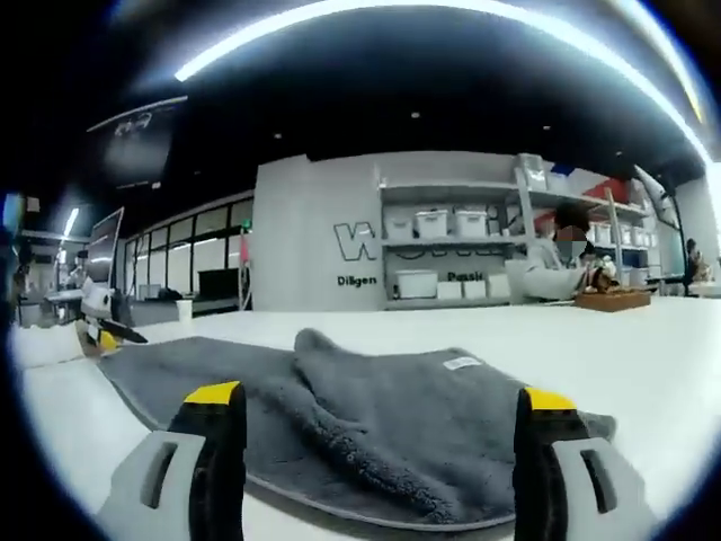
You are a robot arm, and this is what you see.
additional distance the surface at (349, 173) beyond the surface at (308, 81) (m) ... 1.3
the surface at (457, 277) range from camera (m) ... 2.7
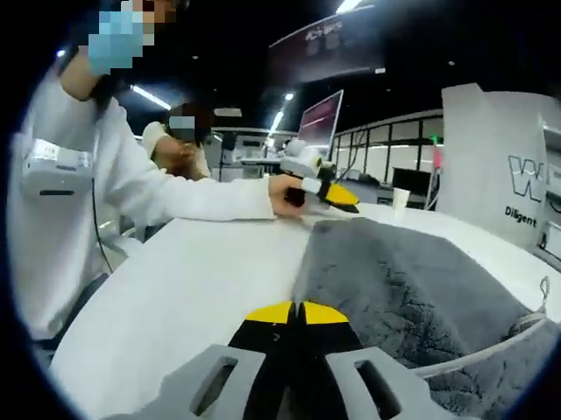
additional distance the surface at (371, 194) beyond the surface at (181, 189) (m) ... 1.8
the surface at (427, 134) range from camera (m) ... 2.8
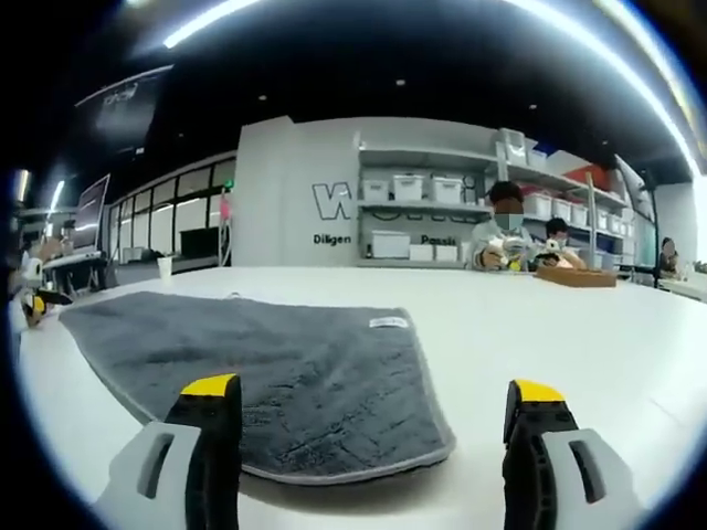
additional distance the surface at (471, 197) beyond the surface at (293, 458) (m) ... 2.5
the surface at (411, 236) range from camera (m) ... 2.7
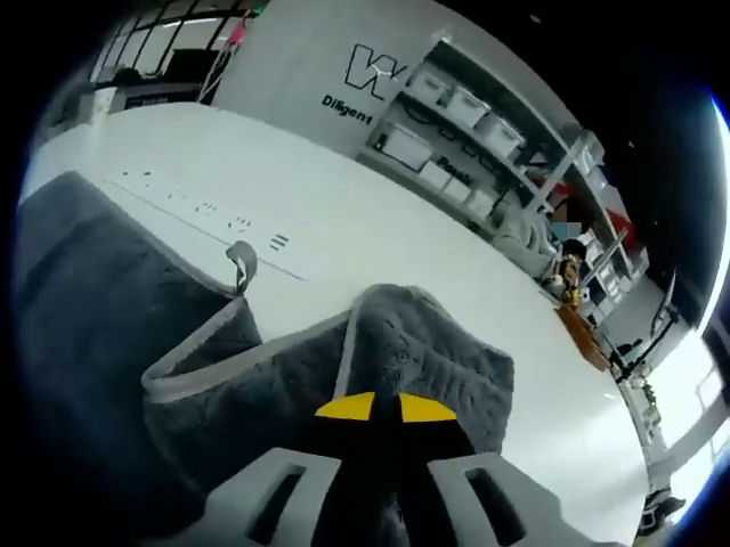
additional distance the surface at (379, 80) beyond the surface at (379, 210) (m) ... 1.3
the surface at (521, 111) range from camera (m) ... 1.4
